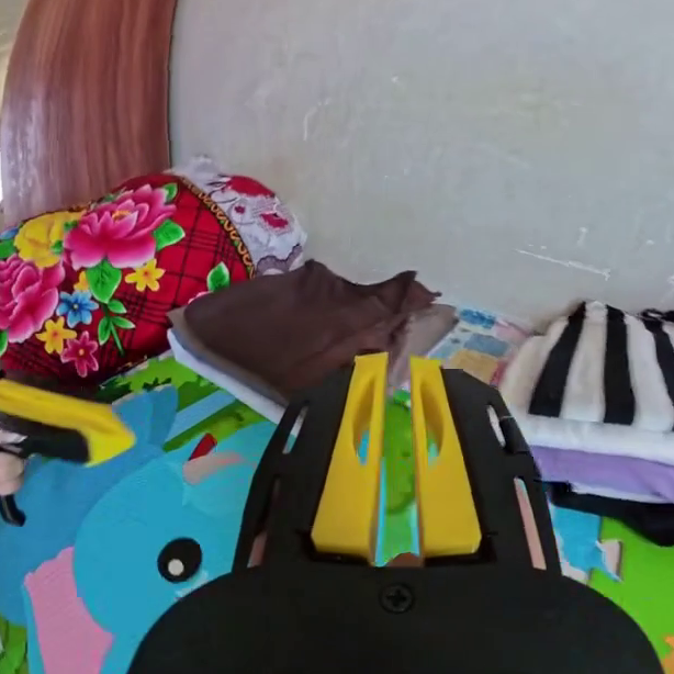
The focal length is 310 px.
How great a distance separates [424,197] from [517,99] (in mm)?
248

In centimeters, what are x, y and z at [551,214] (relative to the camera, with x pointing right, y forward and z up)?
(33.7, 39.8, 20.8)

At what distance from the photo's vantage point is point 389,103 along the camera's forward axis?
0.500 meters

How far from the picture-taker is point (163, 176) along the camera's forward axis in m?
0.697

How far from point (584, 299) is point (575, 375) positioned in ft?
0.874

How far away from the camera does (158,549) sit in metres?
0.224

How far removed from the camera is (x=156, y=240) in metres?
0.564

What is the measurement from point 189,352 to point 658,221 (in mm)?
779

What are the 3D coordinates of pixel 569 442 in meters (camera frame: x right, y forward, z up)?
(0.200, 0.207, -0.092)

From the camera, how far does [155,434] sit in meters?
0.363

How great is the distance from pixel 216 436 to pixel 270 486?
323 mm

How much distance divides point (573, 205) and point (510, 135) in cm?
15.4

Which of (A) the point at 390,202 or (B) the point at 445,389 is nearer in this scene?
(B) the point at 445,389

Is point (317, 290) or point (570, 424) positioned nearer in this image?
point (570, 424)

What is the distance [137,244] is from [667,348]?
0.882m

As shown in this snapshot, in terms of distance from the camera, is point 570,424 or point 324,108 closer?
point 570,424

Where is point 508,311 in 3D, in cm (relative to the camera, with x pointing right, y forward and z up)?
(32.0, 51.8, 5.3)

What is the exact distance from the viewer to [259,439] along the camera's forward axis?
0.344 metres

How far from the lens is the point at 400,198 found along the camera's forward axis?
0.575 metres

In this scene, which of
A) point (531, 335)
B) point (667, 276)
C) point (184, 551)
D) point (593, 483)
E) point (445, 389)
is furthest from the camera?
point (531, 335)

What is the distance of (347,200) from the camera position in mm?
658

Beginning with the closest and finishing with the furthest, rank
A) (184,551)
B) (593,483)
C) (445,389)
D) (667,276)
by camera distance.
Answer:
(445,389) → (593,483) → (184,551) → (667,276)

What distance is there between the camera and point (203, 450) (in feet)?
1.101
